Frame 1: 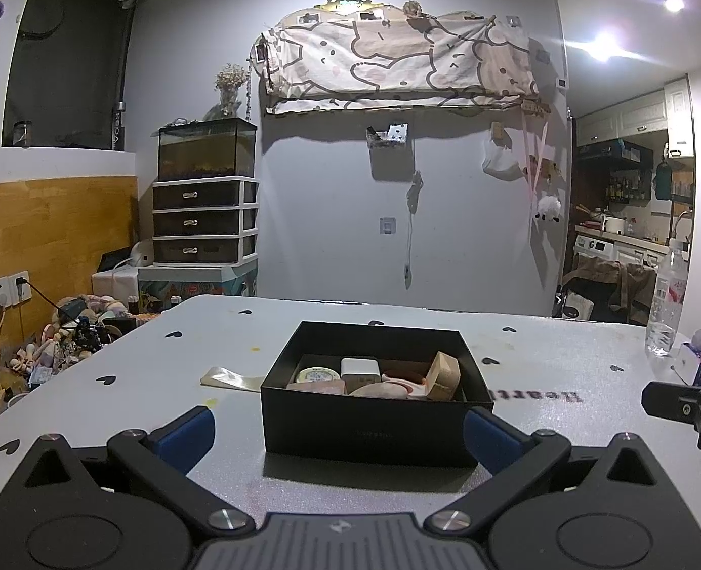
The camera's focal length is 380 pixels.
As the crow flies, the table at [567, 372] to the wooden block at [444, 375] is 25.9 cm.
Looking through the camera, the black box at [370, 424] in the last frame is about 29.5 cm away.
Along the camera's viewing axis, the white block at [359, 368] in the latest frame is 42.8 cm out.
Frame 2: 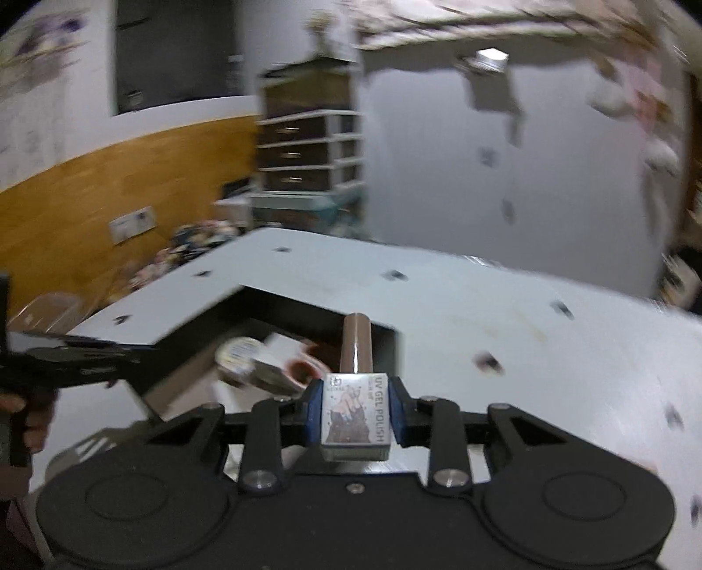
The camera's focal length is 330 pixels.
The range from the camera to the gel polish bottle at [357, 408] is 11.6 cm.
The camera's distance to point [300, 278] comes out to 51.8 cm.
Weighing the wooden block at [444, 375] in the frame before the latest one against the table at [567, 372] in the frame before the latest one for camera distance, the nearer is the wooden block.
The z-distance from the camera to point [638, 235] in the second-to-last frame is 241.3 cm.
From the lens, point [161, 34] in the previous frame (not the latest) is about 120.0 cm away.
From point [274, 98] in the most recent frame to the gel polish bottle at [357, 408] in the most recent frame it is 121.8 cm.
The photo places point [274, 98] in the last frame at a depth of 99.0 cm.
